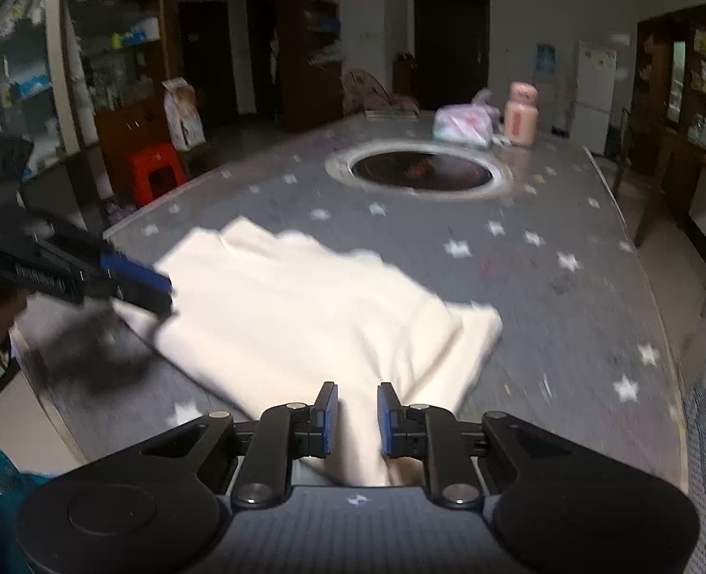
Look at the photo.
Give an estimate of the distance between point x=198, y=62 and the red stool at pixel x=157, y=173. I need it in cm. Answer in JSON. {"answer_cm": 311.4}
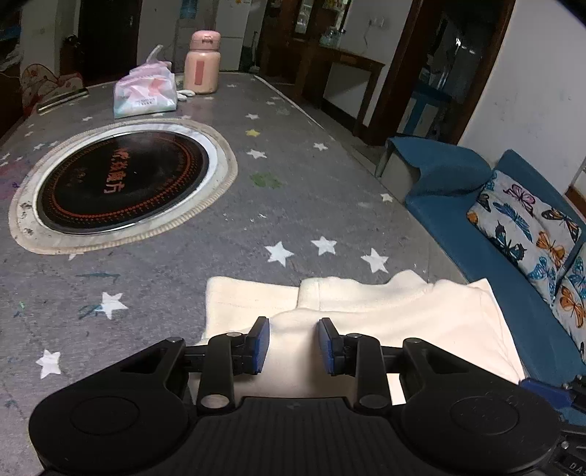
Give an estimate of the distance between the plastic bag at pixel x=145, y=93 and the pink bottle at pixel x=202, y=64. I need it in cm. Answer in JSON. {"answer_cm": 16.0}
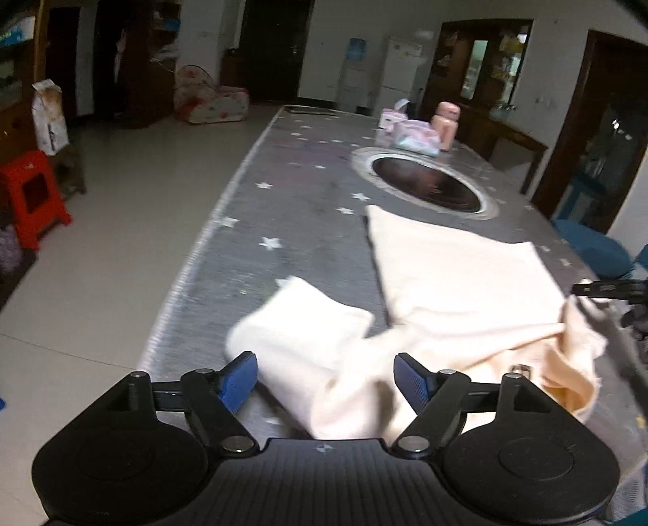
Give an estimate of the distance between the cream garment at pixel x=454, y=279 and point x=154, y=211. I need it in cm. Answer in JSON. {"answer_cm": 167.9}
